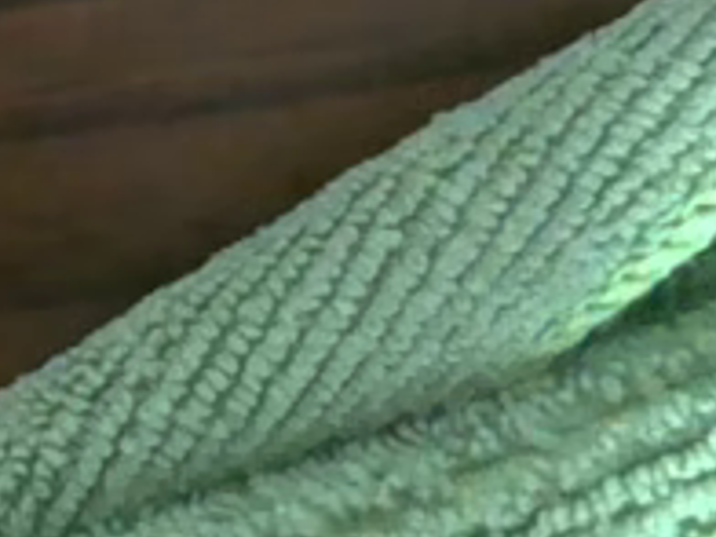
<question>So how far is the point at x=396, y=235 from the point at x=151, y=524?
[A] 0.057 m
[B] 0.024 m
[C] 0.037 m</question>
<answer>B</answer>
<question>From the point at x=89, y=443, how far is the point at x=242, y=484?</question>
<answer>0.011 m</answer>
<question>Estimate depth: the point at x=396, y=235.
[A] 0.078 m
[B] 0.038 m</question>
<answer>A</answer>
<question>Could you estimate how far the point at x=89, y=443 is from the camera?
[A] 0.075 m
[B] 0.133 m</question>
<answer>A</answer>
<question>What's the distance from my viewpoint to the point at x=122, y=520?
[A] 0.052 m
[B] 0.077 m</question>
<answer>B</answer>
<question>What's the range from the camera to the point at x=242, y=484?
[A] 0.078 m
[B] 0.053 m</question>
<answer>A</answer>
<question>In the actual world, the point at x=122, y=520 is how far from the point at x=210, y=487?</question>
<answer>0.006 m</answer>
